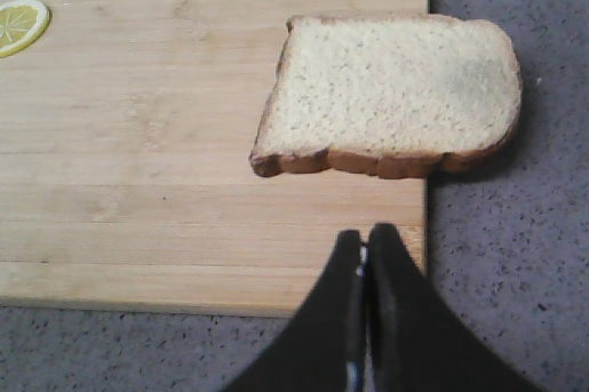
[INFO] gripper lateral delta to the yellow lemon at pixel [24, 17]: left: 9.8 in
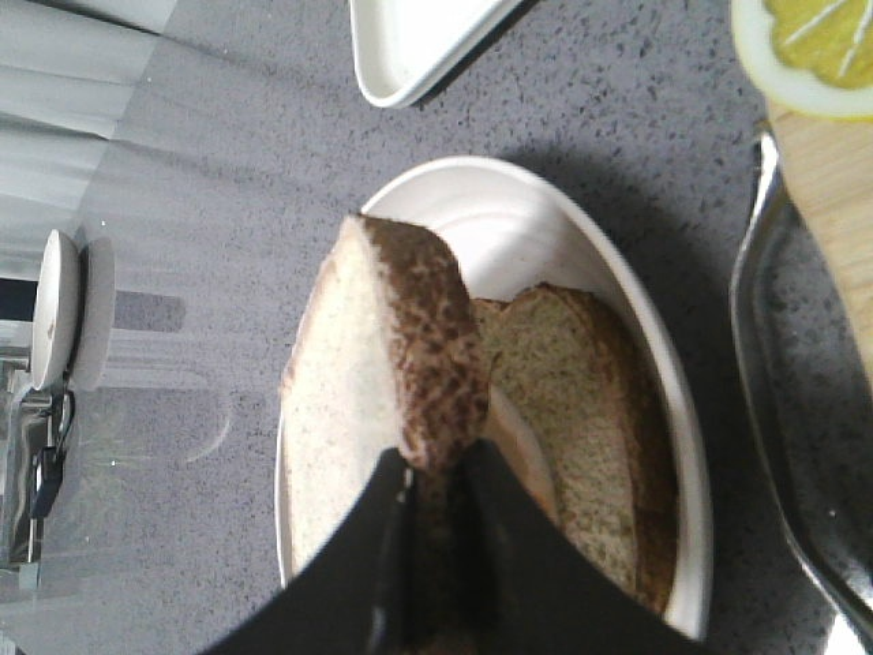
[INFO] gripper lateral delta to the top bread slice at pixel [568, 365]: right: 1.2 in
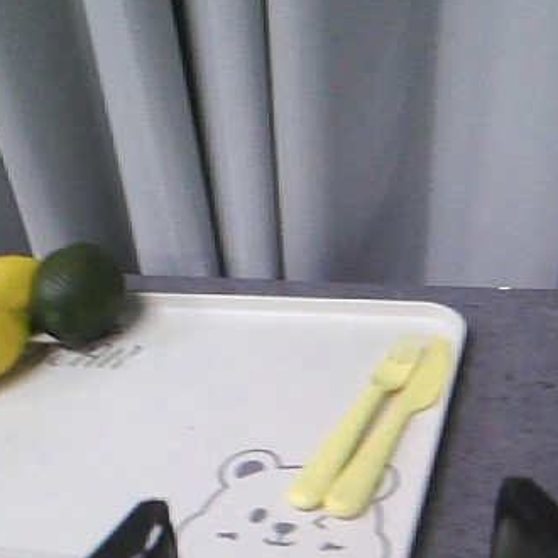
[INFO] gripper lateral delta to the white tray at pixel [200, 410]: left: 3.4 in
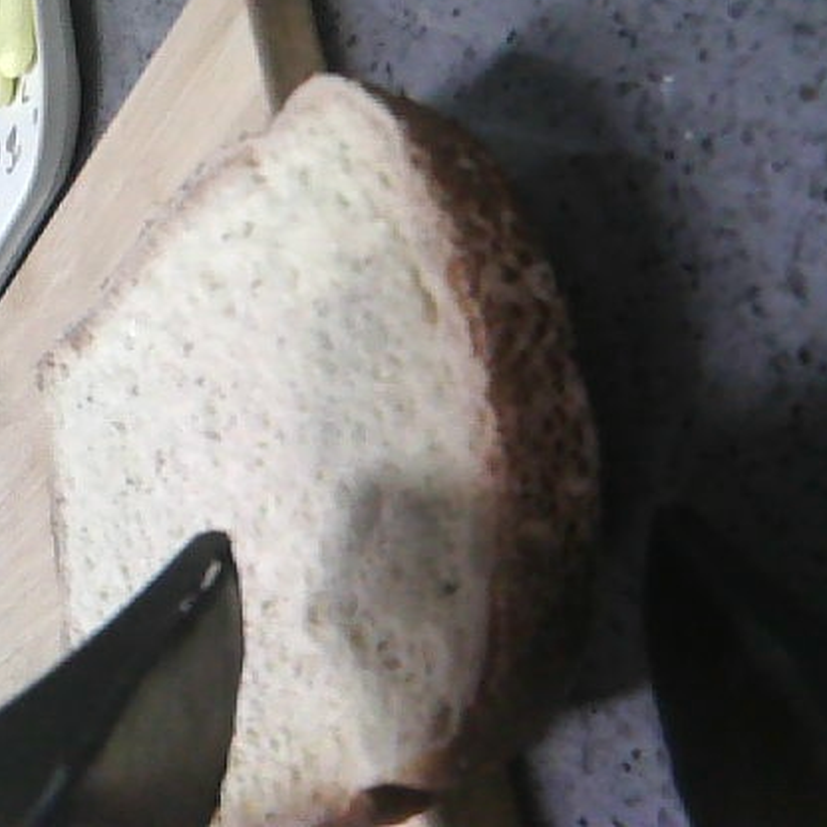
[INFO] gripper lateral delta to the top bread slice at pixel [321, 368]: left: 0.7 in
